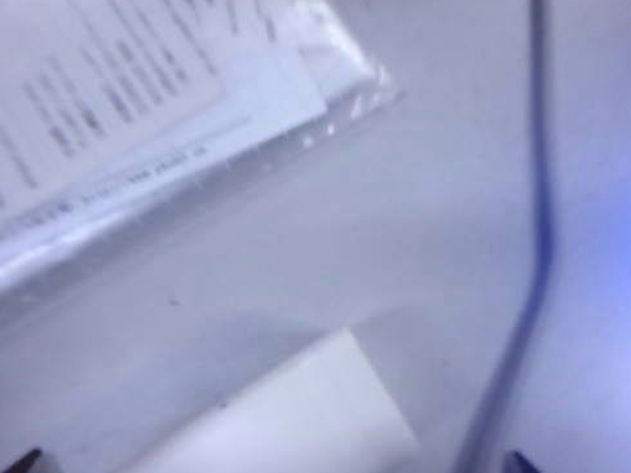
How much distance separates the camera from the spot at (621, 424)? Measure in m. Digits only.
0.163
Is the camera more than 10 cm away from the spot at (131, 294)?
Yep
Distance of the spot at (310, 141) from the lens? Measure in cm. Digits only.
18.3
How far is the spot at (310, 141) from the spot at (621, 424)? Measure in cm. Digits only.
12.1
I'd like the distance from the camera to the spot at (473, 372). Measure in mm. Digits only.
167
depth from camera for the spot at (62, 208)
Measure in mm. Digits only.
171
